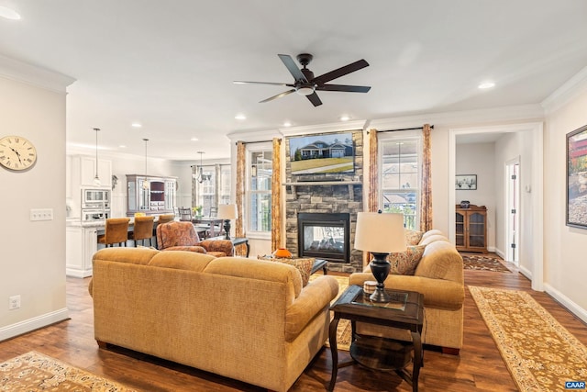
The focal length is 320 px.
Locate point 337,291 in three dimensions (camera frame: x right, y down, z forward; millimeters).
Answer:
(372, 815, 2717)

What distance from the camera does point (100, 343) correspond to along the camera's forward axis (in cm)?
282

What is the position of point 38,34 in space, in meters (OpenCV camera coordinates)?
(-2.08, -1.31, 2.59)

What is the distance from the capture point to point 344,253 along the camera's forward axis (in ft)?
19.1

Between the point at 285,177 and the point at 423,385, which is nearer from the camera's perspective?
the point at 423,385

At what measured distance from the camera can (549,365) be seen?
2516 millimetres

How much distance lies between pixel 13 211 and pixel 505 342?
484 cm

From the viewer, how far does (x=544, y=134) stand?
4578 millimetres

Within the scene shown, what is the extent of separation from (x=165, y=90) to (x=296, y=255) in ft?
12.1

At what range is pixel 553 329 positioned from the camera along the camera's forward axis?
321 centimetres

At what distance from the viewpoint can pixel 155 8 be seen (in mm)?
2234

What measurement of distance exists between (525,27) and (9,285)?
5.09m

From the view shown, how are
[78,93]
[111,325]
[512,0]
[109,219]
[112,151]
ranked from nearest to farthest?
1. [512,0]
2. [111,325]
3. [78,93]
4. [109,219]
5. [112,151]

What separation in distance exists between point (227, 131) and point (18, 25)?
4.13 m

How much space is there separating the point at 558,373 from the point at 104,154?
33.2 feet

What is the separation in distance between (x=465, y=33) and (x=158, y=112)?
424 centimetres

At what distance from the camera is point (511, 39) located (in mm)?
2672

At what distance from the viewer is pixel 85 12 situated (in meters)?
2.29

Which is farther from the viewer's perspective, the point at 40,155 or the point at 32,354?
the point at 40,155

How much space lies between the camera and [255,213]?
22.0 ft

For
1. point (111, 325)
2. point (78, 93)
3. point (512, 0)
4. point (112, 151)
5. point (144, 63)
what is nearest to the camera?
point (512, 0)

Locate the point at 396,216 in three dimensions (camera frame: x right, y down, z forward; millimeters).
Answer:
(757, 148, 2334)

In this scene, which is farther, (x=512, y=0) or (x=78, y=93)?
(x=78, y=93)
